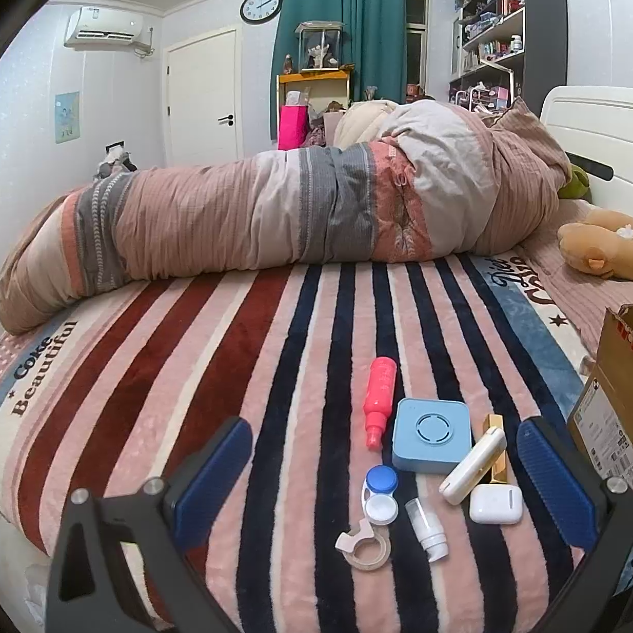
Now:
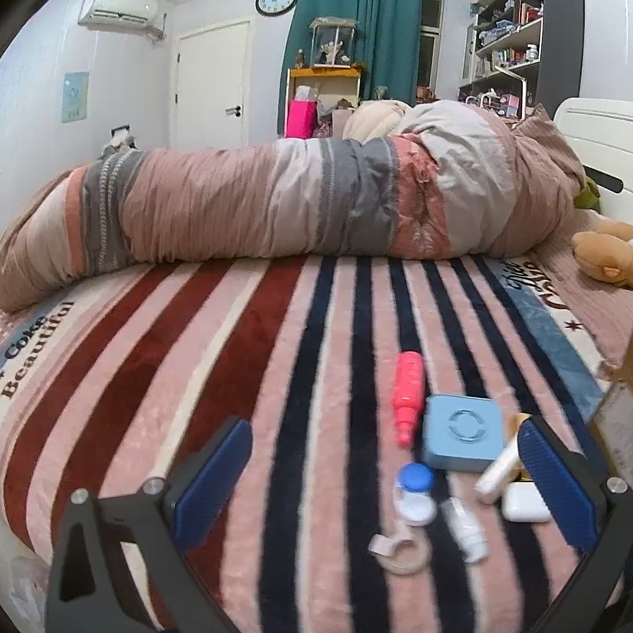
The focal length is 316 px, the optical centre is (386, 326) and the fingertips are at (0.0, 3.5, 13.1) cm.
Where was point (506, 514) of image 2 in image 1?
[472, 516]
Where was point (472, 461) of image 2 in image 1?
[437, 464]
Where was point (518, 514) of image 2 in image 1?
[484, 515]
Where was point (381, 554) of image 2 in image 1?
[346, 551]
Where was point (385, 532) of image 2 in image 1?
[351, 531]
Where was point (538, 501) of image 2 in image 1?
[505, 503]
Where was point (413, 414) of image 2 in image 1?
[382, 418]
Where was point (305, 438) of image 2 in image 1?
[283, 444]
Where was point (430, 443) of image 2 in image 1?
[396, 447]
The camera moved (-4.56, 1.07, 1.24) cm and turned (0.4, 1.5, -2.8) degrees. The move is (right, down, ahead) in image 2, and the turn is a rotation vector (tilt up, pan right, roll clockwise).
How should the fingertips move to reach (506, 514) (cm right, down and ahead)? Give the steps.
In image 1: (472, 516)
Lens distortion: too large to triangulate
Depth ≈ 23.6 cm
Right of the camera ≈ 11.0 cm
Down from the camera ≈ 17.2 cm
From the fingertips = (right, down, depth) − fingertips = (11.0, 17.2, 23.6) − (0.0, 3.5, 13.1) = (11.0, 13.7, 10.5) cm
Would closing now pinch that exact spot? no
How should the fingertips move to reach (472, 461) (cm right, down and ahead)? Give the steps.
In image 1: (437, 464)
Lens distortion: too large to triangulate
Depth ≈ 27.2 cm
Right of the camera ≈ 8.2 cm
Down from the camera ≈ 12.9 cm
From the fingertips = (right, down, depth) − fingertips = (8.2, 12.9, 27.2) − (0.0, 3.5, 13.1) = (8.2, 9.4, 14.1) cm
Would closing now pinch that exact spot? no
